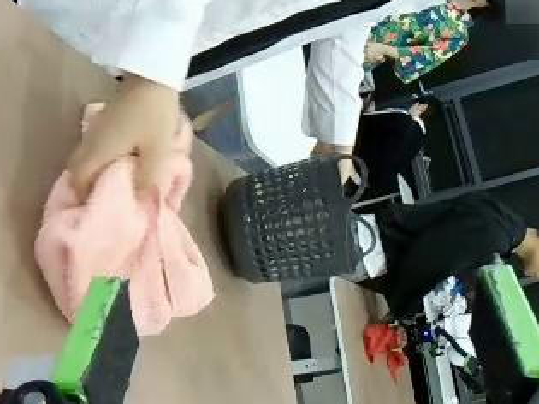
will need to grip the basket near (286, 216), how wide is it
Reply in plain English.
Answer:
Around 21.8 cm, I'd say.
